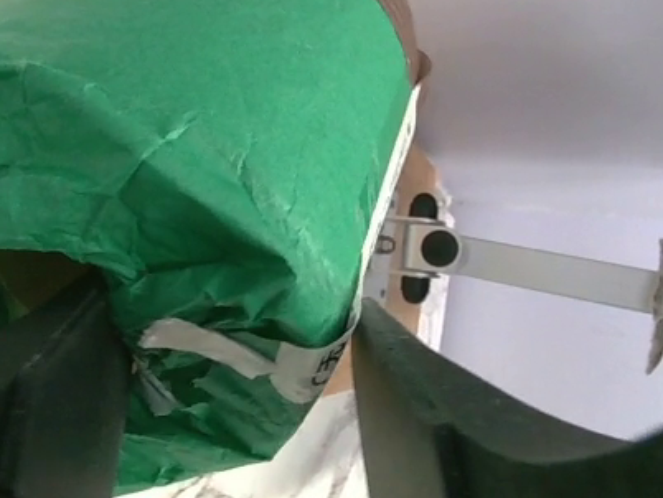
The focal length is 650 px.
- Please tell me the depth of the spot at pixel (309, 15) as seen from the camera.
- 13.3 cm
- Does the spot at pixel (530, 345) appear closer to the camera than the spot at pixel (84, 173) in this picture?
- No
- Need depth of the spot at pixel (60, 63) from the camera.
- 9.5 cm
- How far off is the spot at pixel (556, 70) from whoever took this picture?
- 47.3 cm
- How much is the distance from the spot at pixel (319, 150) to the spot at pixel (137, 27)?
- 3.8 cm
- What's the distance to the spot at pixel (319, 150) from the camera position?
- 11.7 cm
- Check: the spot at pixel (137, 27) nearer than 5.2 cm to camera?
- No
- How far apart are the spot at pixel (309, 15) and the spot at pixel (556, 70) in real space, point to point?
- 38.6 cm
